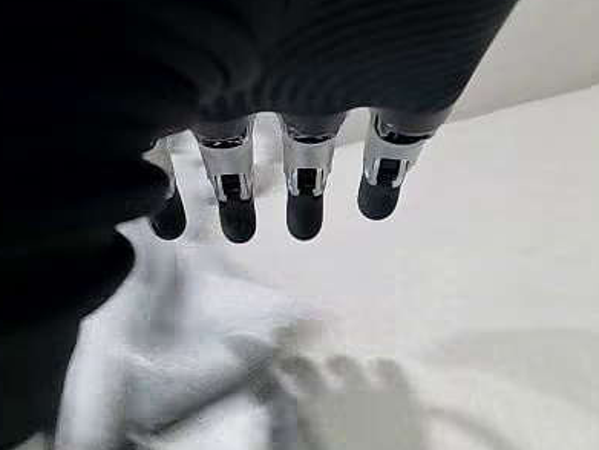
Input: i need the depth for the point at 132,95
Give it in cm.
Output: 5.8 cm
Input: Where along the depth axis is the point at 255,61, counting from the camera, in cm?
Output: 7.4 cm
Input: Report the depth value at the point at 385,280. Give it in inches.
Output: 10.7 in
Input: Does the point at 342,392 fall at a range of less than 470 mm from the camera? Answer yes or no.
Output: yes
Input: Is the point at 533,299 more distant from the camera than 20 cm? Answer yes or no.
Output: yes
